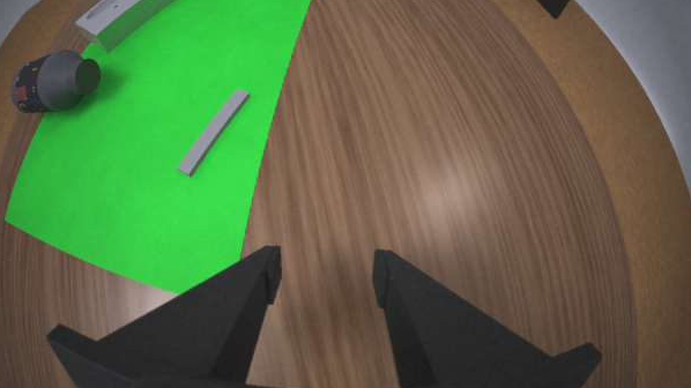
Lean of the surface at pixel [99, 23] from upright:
90°
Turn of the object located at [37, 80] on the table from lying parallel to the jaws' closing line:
6°
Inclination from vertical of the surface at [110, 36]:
0°
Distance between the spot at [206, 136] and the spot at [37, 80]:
18.0 cm
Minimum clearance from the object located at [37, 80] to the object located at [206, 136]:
12.3 cm
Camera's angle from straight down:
21°
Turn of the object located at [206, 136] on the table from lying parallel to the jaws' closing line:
65°
